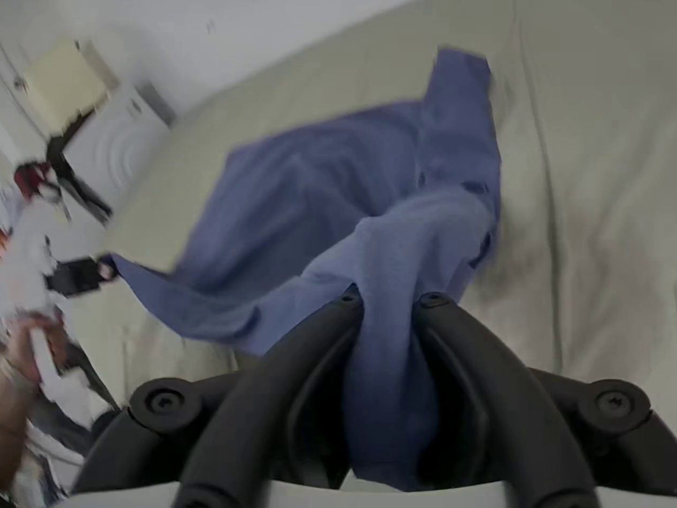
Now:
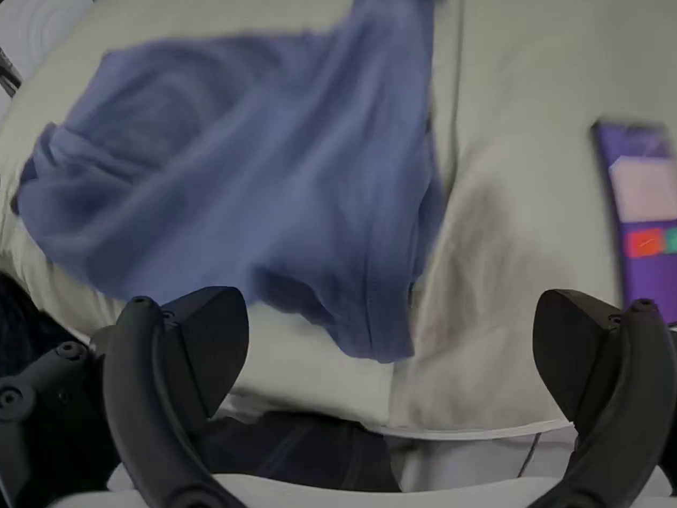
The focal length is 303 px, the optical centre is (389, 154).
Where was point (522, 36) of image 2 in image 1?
[615, 189]
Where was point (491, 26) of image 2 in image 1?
[583, 183]
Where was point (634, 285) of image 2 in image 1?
out of view
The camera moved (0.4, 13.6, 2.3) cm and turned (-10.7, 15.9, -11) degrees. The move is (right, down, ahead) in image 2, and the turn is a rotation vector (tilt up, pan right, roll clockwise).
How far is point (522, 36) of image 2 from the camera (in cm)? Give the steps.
Match in image 1: (615, 189)
Lens distortion: too large to triangulate
Estimated depth ≈ 27.1 cm
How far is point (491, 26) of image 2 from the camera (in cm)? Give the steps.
Match in image 1: (583, 183)
Lens distortion: too large to triangulate
Estimated depth ≈ 28.4 cm
